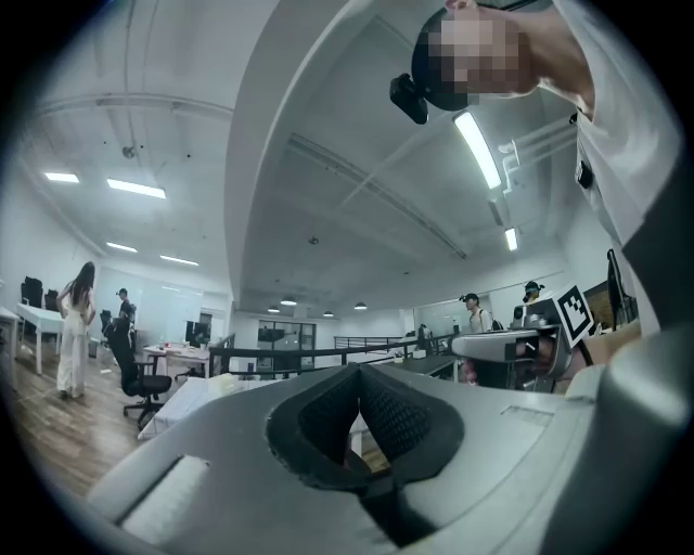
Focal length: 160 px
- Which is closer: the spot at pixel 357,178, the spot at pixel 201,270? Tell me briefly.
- The spot at pixel 357,178 is closer to the camera.
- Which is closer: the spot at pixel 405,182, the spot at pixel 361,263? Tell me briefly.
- The spot at pixel 405,182 is closer to the camera.
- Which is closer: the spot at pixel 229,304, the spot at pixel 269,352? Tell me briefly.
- The spot at pixel 269,352 is closer to the camera.
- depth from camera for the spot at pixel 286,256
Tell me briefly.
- 4.37 m or so.
